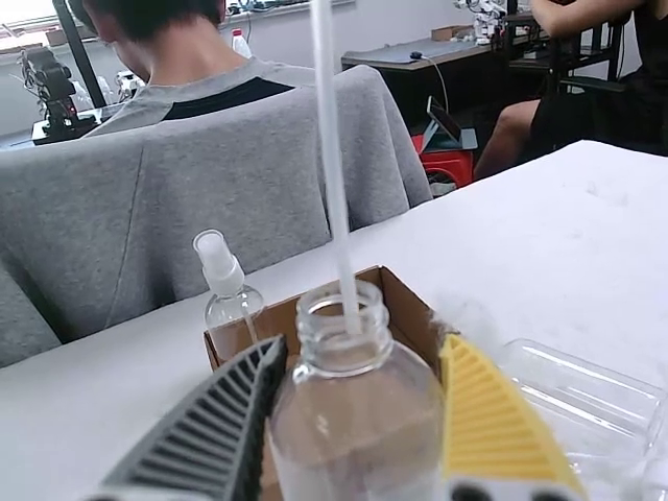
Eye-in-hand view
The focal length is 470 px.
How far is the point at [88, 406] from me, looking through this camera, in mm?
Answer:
416 millimetres
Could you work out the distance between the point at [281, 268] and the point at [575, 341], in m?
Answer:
0.317 metres
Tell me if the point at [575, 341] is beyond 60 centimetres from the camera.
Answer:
no
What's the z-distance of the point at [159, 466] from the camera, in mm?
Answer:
81 millimetres
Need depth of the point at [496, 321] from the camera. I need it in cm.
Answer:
40.8 centimetres
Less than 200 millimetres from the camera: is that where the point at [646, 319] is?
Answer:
no
